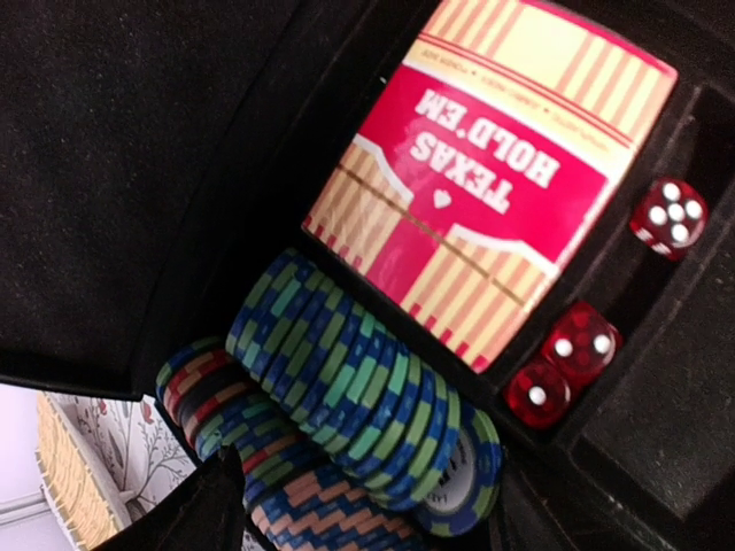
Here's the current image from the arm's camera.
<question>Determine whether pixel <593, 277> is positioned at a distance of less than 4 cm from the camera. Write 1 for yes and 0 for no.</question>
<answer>0</answer>
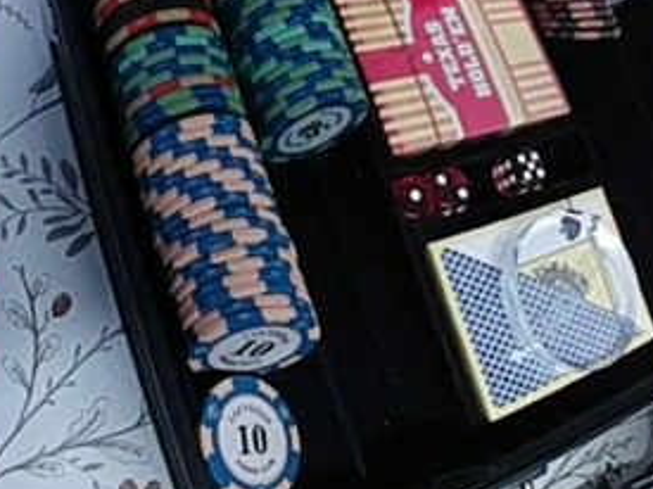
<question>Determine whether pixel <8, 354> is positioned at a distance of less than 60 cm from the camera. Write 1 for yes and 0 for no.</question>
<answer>1</answer>
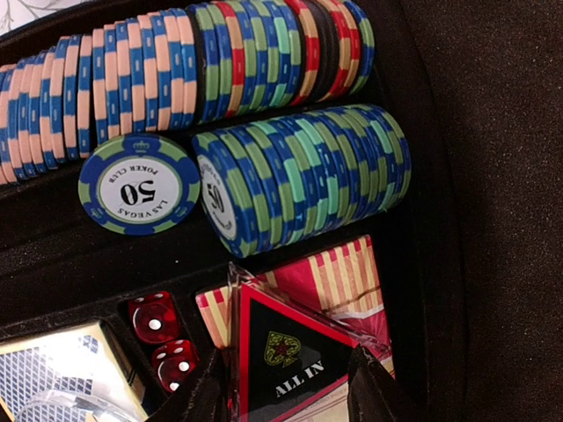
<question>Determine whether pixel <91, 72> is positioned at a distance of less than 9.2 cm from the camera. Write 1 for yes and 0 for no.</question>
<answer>1</answer>
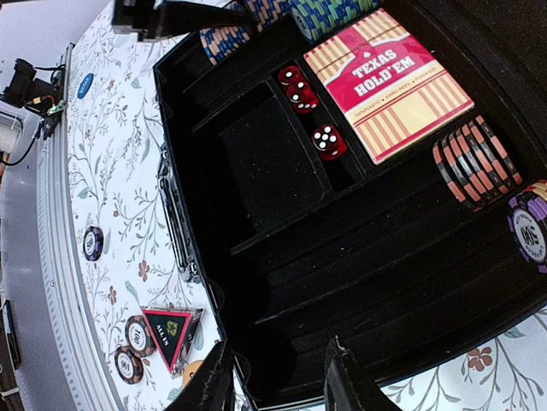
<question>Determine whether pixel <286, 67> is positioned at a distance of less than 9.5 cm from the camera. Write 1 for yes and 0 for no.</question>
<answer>0</answer>
